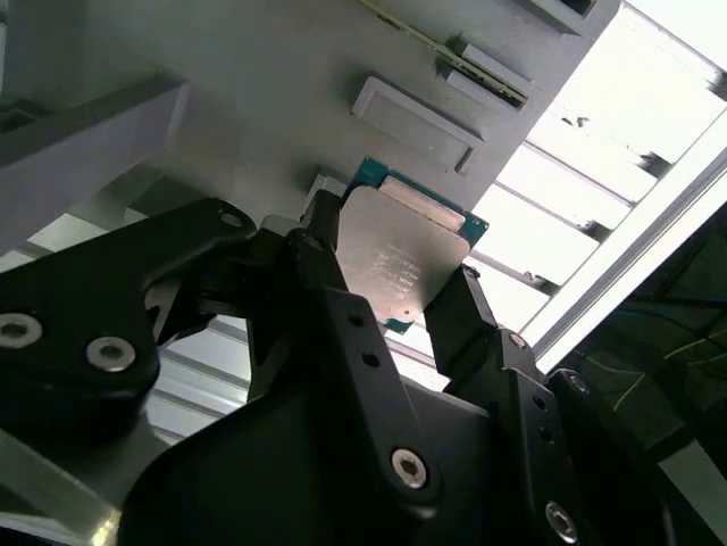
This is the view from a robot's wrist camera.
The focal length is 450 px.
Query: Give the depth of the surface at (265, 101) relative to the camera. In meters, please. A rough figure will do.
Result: That's 0.20 meters.
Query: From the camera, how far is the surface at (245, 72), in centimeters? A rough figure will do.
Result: Depth: 19 centimeters.
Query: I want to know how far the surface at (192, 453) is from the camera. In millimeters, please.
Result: 59 millimeters.
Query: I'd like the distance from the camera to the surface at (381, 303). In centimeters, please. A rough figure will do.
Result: Its depth is about 15 centimeters.
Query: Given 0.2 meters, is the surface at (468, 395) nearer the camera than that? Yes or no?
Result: Yes.
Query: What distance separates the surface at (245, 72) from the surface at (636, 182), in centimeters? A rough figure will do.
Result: Just about 19 centimeters.
